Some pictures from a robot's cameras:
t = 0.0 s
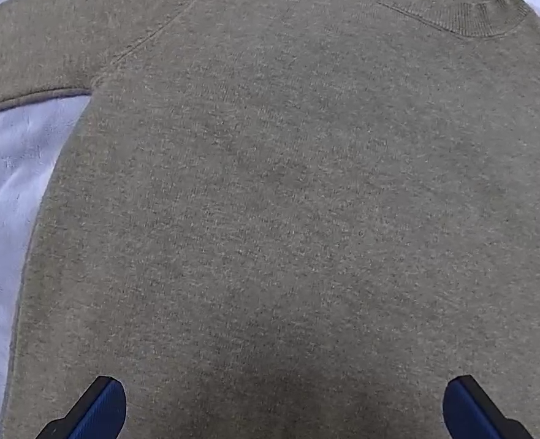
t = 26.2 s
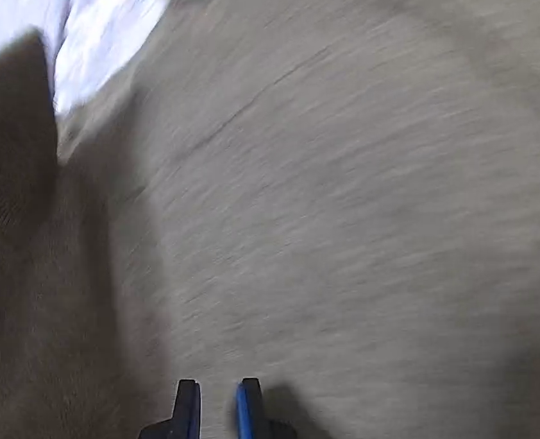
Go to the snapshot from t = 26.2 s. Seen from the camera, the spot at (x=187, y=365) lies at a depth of 15.2 centimeters.
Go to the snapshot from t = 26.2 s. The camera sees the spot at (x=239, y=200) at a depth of 15.8 centimeters.
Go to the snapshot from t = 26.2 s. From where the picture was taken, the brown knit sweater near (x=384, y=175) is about 12.6 centimeters away.
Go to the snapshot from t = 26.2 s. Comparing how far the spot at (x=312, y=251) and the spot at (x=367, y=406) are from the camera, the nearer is the spot at (x=367, y=406).
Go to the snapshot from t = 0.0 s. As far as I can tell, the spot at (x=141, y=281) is 22.1 centimeters from the camera.
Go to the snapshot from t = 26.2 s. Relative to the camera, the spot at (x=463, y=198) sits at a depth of 11.0 centimeters.
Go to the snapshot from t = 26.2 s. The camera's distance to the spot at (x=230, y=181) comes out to 16.3 centimeters.
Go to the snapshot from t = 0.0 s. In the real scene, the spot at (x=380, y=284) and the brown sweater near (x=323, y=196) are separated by 6.3 centimeters, point to point.
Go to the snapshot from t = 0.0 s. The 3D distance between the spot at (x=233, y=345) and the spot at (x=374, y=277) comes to 9.3 centimeters.
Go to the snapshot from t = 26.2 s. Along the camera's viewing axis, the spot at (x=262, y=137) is 15.8 centimeters out.
